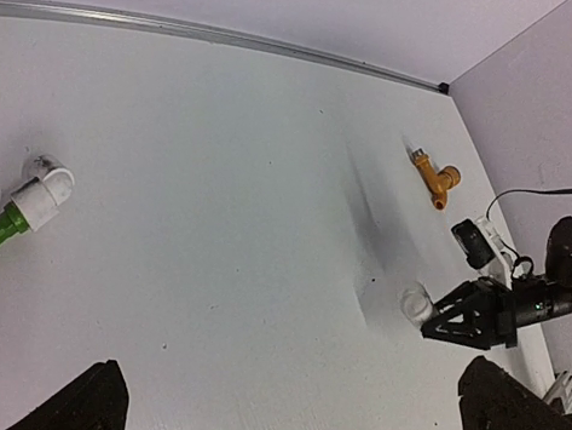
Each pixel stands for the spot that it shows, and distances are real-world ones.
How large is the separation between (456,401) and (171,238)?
45.5 cm

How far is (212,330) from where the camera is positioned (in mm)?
378

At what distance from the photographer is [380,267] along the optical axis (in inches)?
21.12

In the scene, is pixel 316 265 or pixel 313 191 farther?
pixel 313 191

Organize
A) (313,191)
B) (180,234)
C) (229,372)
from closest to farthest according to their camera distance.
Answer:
(229,372) → (180,234) → (313,191)

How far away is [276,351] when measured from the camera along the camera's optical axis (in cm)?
40.7

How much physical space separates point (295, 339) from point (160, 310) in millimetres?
148

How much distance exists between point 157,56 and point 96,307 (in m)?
0.303

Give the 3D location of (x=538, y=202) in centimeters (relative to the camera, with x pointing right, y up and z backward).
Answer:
(54.9, 1.7, -78.2)

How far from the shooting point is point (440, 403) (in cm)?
50.6

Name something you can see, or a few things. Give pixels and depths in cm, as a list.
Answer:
- yellow-gold faucet (435, 179): 66.5 cm

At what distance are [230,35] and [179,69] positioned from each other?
5.21 inches

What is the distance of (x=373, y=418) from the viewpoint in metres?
0.437

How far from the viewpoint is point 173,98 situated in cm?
45.1

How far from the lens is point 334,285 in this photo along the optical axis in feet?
1.581

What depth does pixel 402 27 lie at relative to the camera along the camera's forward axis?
670 mm

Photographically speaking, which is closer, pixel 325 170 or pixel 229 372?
pixel 229 372

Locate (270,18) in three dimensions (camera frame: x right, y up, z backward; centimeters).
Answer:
(-2.5, 29.4, -57.2)
